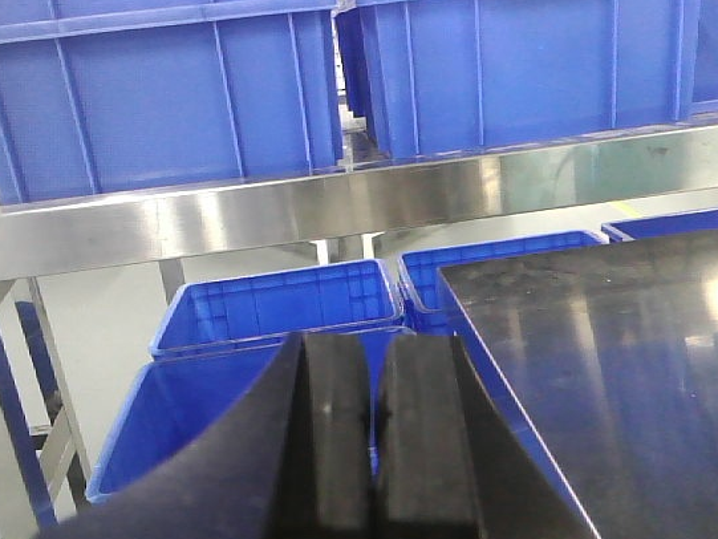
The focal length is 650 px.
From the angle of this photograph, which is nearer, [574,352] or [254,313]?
[574,352]

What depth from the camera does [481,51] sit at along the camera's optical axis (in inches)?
24.27

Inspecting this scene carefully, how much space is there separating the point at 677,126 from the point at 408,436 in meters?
0.62

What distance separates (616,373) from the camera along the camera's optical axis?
16.65 inches

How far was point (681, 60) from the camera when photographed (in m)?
0.64

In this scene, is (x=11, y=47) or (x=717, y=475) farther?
(x=11, y=47)

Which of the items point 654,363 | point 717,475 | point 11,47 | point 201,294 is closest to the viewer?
point 717,475

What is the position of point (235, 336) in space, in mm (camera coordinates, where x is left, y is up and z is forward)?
(257, -139, 1369)

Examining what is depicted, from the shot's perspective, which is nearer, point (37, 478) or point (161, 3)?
point (161, 3)

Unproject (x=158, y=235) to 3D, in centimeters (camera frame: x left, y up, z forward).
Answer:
(18.0, 3.0, 58.4)

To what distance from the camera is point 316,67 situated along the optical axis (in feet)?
1.93

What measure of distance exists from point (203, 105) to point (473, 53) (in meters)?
0.26

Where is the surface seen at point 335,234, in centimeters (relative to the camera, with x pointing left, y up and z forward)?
(2.2, 3.2, 60.1)

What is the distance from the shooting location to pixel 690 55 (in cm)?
64.5

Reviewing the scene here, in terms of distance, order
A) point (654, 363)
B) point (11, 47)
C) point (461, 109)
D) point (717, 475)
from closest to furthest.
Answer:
point (717, 475) < point (654, 363) < point (11, 47) < point (461, 109)

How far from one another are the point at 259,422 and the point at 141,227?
527 mm

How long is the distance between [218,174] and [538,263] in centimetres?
31.0

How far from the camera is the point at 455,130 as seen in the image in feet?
2.10

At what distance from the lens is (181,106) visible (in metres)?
0.59

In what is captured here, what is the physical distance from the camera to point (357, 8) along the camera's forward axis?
2.153 feet

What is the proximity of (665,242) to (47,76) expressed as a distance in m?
0.58

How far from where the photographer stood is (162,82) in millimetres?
580

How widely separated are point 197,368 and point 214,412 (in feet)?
0.26
